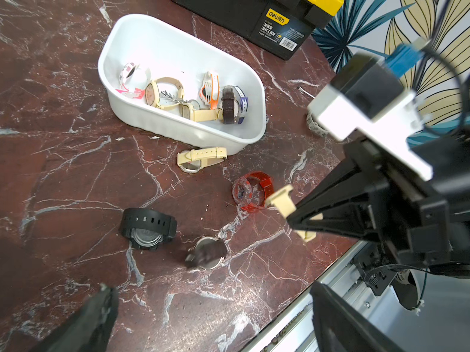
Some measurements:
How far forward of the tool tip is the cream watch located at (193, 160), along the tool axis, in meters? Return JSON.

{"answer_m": 0.212}

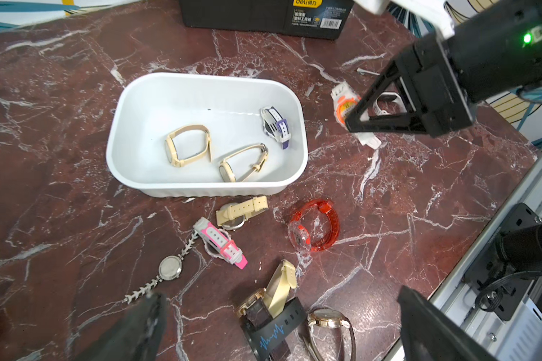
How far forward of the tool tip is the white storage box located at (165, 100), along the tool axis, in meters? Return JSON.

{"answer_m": 0.308}

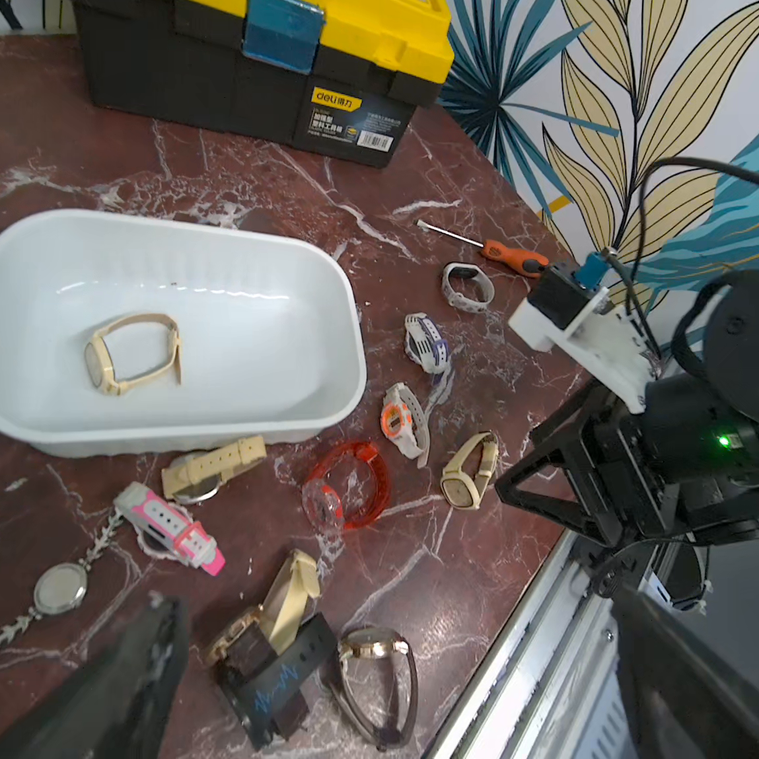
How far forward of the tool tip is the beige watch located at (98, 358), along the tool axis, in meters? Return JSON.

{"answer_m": 0.213}

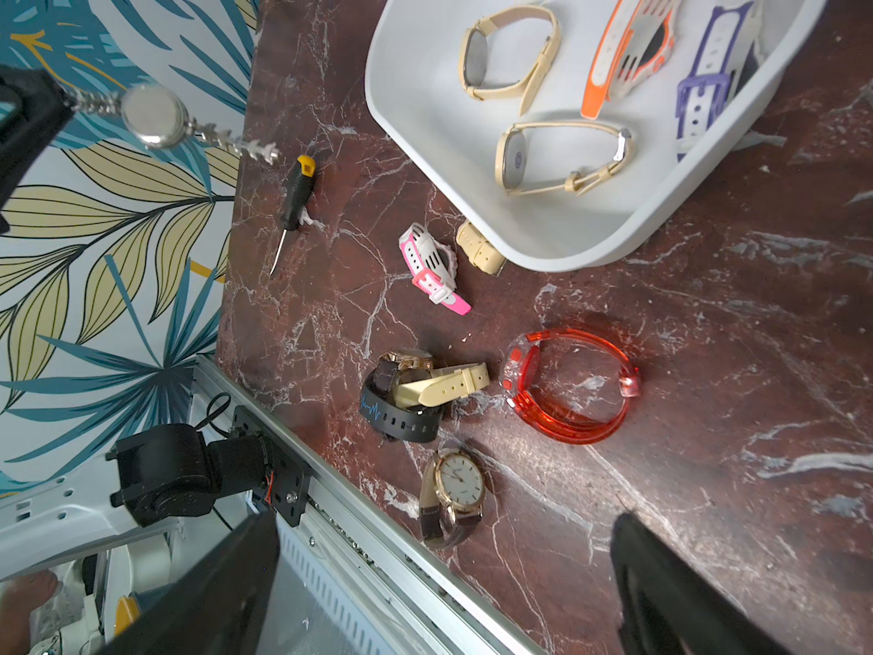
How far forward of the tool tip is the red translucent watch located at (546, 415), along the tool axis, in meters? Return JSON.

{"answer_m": 0.129}

